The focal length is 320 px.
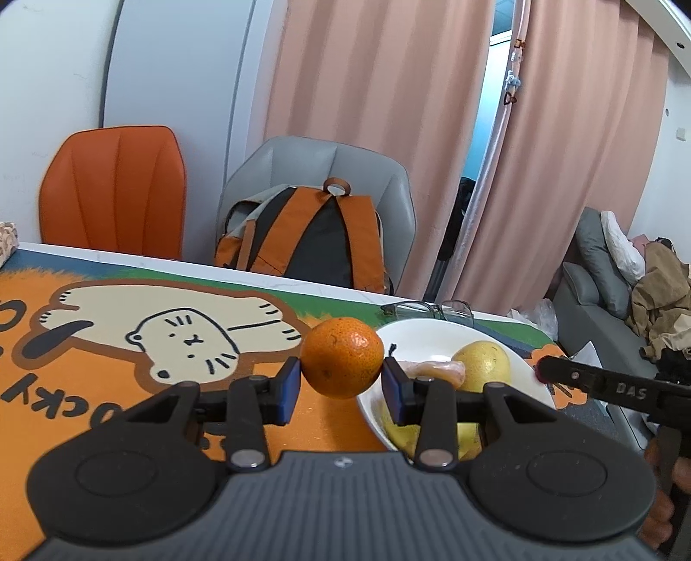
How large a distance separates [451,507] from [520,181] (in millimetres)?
1704

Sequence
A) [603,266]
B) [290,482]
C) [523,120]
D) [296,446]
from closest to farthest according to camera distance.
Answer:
[290,482], [296,446], [523,120], [603,266]

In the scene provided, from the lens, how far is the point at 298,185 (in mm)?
725

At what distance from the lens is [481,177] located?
140.7 centimetres

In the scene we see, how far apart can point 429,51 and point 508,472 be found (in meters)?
1.55

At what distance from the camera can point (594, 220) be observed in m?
1.57

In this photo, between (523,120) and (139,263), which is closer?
(139,263)

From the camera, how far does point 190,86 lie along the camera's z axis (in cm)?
74.7

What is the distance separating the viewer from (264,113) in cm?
111.2

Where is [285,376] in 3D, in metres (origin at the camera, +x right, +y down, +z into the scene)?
(-0.021, 0.033, 0.116)

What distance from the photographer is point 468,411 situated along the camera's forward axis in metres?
0.09

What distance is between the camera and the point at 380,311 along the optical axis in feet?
1.35

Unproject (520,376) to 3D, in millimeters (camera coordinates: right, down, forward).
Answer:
(190, 94, 296)

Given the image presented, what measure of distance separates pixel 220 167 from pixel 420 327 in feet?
2.73

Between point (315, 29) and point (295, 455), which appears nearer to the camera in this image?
point (295, 455)

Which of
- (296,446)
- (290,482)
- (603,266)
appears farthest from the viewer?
(603,266)

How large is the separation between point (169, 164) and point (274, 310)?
68.2cm

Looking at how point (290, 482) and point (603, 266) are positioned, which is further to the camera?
point (603, 266)

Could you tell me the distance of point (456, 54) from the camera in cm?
110.4

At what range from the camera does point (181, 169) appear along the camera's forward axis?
777mm

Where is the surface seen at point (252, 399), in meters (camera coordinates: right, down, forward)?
(-0.026, 0.032, 0.086)

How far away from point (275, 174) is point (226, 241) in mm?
217

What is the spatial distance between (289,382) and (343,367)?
0.03 m
